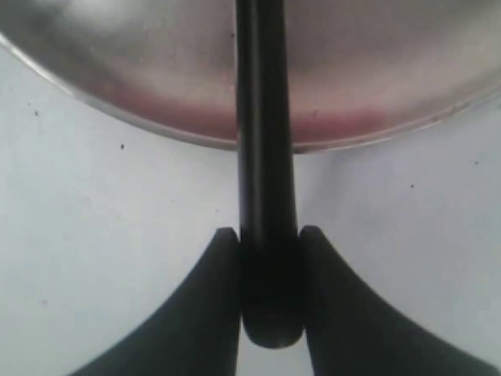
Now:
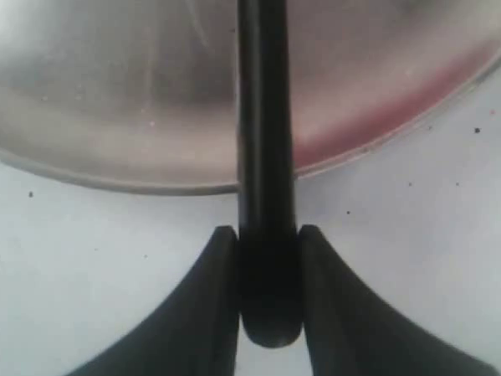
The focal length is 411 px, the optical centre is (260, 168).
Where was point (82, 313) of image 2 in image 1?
[152, 266]
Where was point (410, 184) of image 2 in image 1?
[470, 164]
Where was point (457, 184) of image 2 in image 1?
out of view
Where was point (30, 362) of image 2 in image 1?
[104, 307]
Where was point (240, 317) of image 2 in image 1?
on the gripper
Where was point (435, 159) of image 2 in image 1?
[498, 140]
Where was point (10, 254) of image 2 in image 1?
[94, 208]
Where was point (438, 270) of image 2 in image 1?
[496, 253]
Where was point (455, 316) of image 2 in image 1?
out of view
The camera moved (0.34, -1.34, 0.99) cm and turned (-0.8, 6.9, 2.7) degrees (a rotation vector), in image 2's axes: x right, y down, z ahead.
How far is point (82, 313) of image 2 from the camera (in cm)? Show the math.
Match in image 1: (152, 266)
Lens distortion: small
Without the rotation = (152, 266) rotated by (0.8, -6.9, -2.7) degrees = (102, 270)
Disparity in y = 270 − 313 = -43 px
Pixels from centre = 270 − 168 = 102 px
Depth = (focal length × move down − pixels from centre × move ahead) / disparity = (411 × (-1.34) − 102 × 0.99) / (-43) = (-550.74 − 100.98) / (-43) = -651.72 / (-43) = 15.2 cm
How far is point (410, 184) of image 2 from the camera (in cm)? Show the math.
Match in image 1: (470, 164)
Lens distortion: small
Without the rotation = (470, 164) rotated by (0.8, -6.9, -2.7) degrees = (410, 150)
Disparity in y = 150 − 184 = -34 px
Pixels from centre = 150 − 168 = -18 px
Depth = (focal length × move down − pixels from centre × move ahead) / disparity = (411 × (-1.34) − (-18) × 0.99) / (-34) = (-550.74 − (-17.82)) / (-34) = -532.92 / (-34) = 15.7 cm
